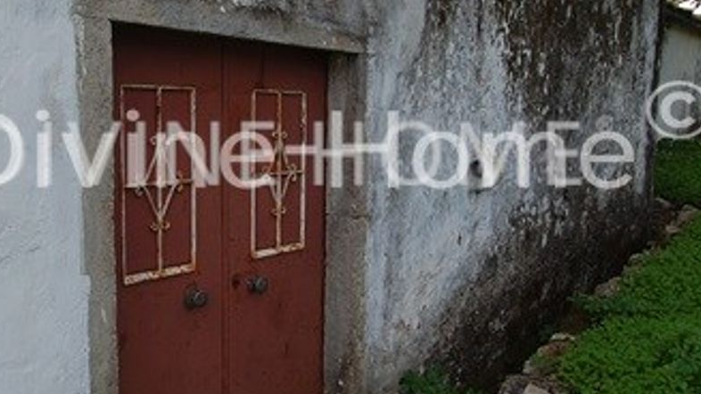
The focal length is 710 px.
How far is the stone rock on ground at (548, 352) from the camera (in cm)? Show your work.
Opposite edges: (569, 333), (529, 375)
Actual size ~ 38.5 cm
Apparent size = sqrt((569 - 529)**2 + (375 - 333)**2) = 58 px
Distance = focal length * actual size / apparent size = 710 * 38.5 / 58 = 471.3 cm
